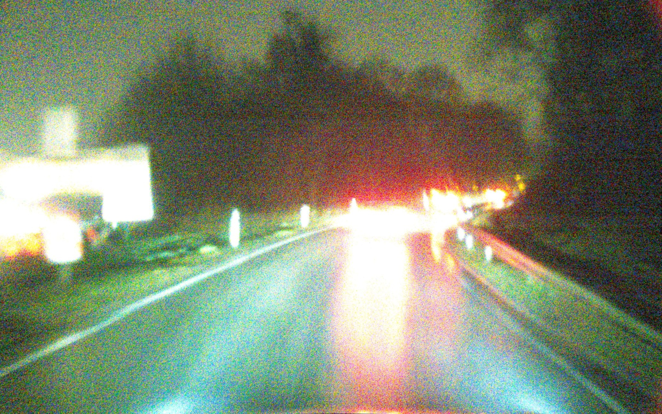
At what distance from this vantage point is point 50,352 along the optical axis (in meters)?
5.63

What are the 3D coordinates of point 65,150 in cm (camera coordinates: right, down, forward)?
(-485, -90, 998)

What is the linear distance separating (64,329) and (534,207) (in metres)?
21.7

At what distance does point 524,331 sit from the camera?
708cm

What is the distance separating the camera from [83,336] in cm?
621

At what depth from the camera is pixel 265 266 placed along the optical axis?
507 inches

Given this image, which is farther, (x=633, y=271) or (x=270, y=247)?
(x=270, y=247)

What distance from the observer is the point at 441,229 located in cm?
4427

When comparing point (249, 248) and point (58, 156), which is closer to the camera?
point (58, 156)

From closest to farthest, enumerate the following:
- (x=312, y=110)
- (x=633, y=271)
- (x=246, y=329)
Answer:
(x=246, y=329), (x=633, y=271), (x=312, y=110)

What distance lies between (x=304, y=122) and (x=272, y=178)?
22.8ft

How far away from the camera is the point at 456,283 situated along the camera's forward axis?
10.9m

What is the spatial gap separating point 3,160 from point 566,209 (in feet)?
64.1

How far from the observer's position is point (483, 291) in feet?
32.7

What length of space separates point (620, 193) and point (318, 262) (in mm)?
7743

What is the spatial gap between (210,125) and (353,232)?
25410 millimetres

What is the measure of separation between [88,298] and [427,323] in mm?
5076

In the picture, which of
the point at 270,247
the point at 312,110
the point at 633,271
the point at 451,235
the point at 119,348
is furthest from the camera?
the point at 312,110

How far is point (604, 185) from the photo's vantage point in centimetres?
1459

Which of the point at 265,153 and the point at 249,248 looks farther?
the point at 265,153

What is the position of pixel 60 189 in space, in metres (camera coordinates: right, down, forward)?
(-4.93, -0.24, 9.94)

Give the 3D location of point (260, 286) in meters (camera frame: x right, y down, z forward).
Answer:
(-1.36, 1.41, 10.00)

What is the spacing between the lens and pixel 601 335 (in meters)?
6.47
